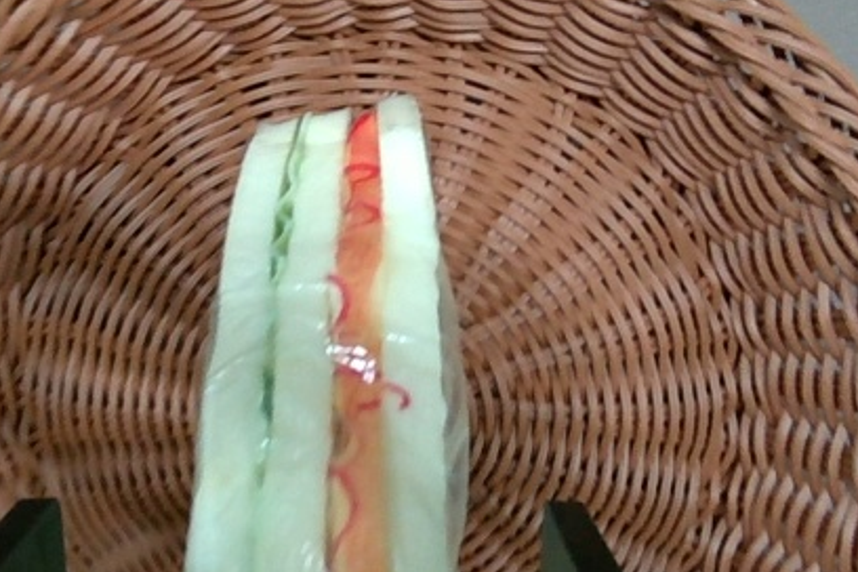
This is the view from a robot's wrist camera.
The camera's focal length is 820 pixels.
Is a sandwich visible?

yes

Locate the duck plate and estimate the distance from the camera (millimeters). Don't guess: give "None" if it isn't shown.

None

